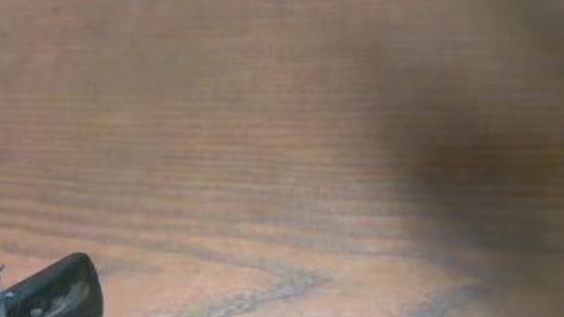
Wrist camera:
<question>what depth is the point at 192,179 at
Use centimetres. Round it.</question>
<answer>The depth is 30cm.</answer>
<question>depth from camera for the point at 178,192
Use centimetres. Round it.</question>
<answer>I'd say 30cm.</answer>
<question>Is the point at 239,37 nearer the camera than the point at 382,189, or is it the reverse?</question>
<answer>The nearer one is the point at 382,189.</answer>
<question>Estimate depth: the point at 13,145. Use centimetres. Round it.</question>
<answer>About 33cm.</answer>
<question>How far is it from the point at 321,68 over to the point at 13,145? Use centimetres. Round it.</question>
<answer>Around 19cm.</answer>
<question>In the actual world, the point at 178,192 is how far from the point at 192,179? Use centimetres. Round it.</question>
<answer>The distance is about 1cm.</answer>
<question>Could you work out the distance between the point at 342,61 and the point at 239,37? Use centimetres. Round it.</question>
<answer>Roughly 7cm.</answer>
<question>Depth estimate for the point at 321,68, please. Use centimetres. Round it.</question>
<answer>Estimated at 30cm.</answer>
